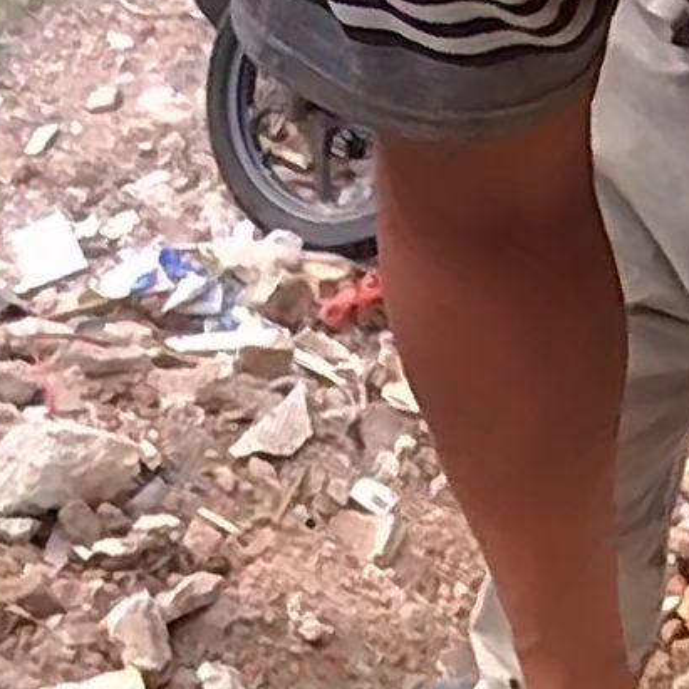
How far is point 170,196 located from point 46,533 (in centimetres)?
81.5

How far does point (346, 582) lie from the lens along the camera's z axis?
3.655 feet

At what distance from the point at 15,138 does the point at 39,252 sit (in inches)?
16.27

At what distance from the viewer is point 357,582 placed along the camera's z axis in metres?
1.11

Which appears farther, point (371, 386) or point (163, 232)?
point (163, 232)

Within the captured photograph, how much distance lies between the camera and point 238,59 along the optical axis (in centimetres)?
163.5

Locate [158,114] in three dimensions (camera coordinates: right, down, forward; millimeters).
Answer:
(-339, -419, 1931)

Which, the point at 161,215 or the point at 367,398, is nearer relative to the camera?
the point at 367,398

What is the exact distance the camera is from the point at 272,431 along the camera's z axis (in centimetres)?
124.6

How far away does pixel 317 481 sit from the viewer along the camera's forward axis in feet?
4.02

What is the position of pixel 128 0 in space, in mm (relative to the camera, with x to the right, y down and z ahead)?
(-485, -772, 2371)

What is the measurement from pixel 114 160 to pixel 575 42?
5.294ft

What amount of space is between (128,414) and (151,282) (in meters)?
0.34

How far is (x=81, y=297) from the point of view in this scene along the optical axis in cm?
154.7

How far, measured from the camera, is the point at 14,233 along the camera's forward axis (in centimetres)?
167.9

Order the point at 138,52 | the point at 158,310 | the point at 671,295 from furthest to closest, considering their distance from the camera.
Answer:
the point at 138,52
the point at 158,310
the point at 671,295

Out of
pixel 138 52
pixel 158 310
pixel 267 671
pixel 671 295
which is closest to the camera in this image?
pixel 671 295

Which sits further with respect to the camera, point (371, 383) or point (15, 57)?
point (15, 57)

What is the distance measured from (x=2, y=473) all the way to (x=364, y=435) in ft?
1.39

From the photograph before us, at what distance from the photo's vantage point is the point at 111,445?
109.0 cm

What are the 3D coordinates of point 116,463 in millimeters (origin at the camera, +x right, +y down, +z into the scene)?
(-235, 123, 1091)

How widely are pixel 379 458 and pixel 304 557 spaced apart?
0.551ft

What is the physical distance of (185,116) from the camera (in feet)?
6.28
